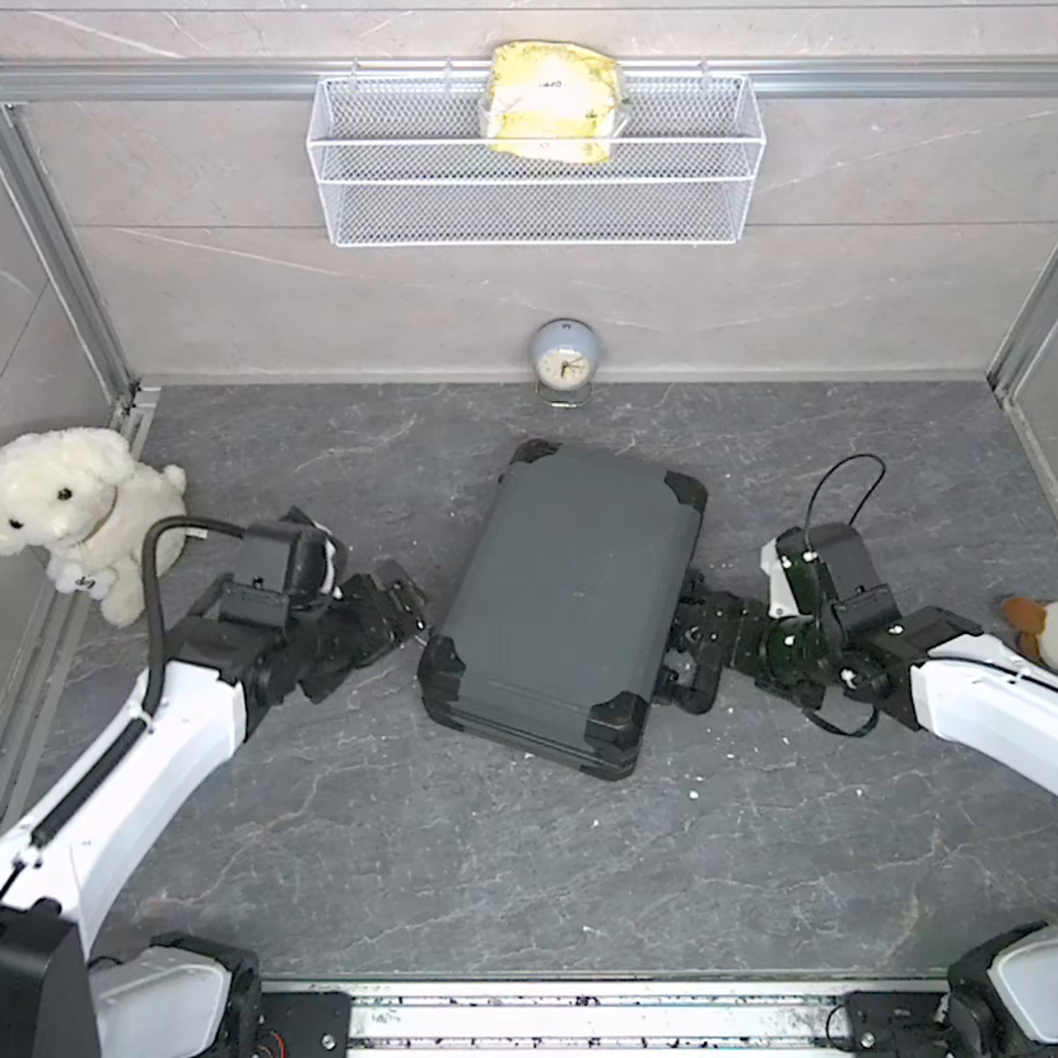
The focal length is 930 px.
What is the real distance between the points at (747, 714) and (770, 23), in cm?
68.6
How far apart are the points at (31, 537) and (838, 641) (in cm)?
74.4
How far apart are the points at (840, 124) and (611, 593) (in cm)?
56.0
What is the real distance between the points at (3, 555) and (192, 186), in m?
0.45
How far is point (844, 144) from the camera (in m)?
1.01
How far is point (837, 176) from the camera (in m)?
1.04
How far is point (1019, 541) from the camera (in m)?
1.07
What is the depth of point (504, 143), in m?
0.90
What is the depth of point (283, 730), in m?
0.93
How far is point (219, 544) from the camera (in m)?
1.08
